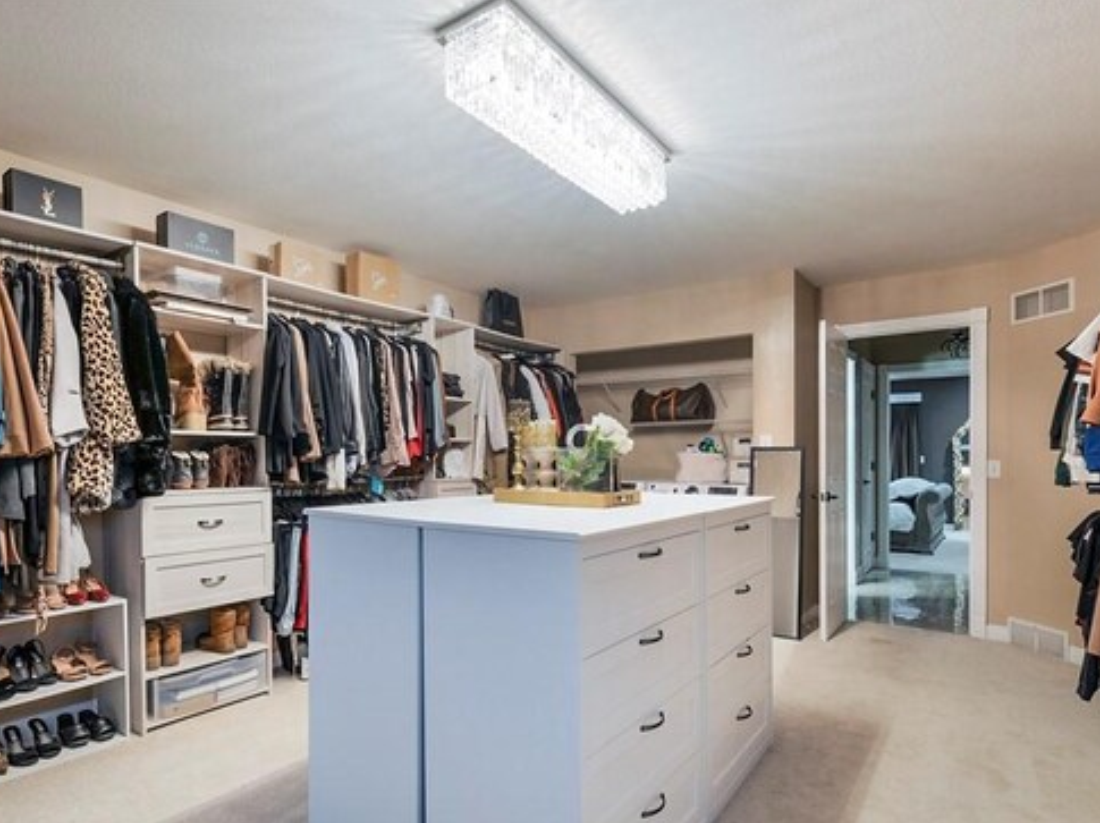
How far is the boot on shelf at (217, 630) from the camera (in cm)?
308.8
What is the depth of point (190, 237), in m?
2.975
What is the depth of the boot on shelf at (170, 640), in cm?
290.2
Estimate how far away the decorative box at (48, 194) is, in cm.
250.4
